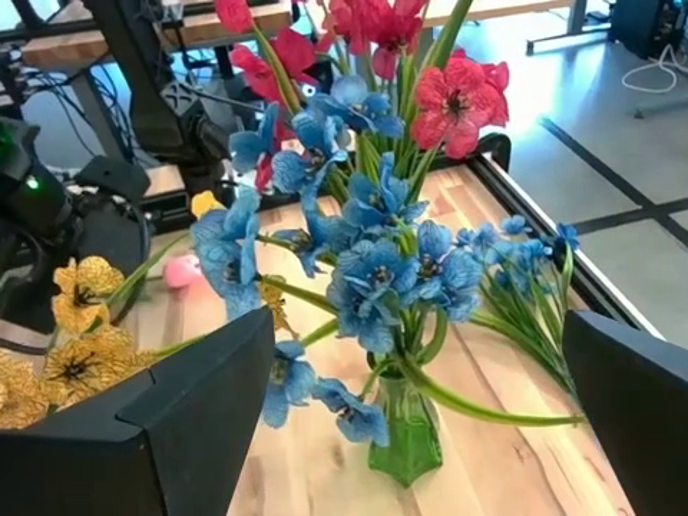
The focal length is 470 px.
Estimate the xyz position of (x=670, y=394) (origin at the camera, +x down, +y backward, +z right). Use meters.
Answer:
(0.022, -0.069, 0.051)

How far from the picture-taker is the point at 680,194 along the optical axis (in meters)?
1.864

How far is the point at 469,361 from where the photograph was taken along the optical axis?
42.5cm

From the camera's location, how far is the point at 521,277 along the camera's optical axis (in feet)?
1.483

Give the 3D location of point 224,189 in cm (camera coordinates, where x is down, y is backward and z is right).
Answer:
(-9.0, -62.8, -15.6)

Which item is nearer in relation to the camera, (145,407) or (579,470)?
(145,407)

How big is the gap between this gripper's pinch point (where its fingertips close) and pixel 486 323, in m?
0.354

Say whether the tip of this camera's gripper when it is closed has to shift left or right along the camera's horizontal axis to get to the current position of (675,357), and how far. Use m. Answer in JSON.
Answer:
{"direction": "right", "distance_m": 0.036}

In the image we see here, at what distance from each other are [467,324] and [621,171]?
6.600 feet

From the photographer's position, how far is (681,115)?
2.321m

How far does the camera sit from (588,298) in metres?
0.448

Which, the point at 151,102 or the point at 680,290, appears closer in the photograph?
the point at 151,102

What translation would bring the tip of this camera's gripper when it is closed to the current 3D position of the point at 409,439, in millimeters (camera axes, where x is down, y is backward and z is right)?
(113, -225, 27)

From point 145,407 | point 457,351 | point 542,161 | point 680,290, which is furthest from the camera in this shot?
point 542,161

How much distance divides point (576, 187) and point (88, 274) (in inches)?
84.96

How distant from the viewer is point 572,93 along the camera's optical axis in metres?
2.657

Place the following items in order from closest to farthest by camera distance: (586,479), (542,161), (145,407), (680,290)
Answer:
(145,407), (586,479), (680,290), (542,161)

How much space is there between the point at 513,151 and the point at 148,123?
207.7 cm

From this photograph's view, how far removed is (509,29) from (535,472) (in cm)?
374.1

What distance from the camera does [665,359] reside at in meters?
0.073

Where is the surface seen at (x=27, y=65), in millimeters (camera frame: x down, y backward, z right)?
(-581, -1468, -946)

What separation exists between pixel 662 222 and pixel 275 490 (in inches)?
76.82

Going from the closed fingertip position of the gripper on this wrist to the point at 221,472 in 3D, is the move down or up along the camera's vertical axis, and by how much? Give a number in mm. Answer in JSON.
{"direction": "down", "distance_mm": 19}

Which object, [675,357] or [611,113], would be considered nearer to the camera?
[675,357]

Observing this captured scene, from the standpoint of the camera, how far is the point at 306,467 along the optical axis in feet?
1.233

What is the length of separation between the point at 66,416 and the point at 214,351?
24 mm

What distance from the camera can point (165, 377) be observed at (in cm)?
7.3
